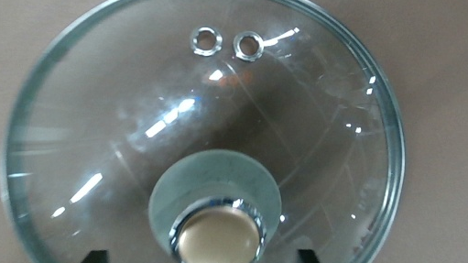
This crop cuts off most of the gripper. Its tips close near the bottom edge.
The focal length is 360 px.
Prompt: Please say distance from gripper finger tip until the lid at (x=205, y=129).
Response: 7.4 centimeters

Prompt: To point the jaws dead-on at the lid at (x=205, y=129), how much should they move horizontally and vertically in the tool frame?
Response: left: 0.1 centimeters / up: 5.7 centimeters

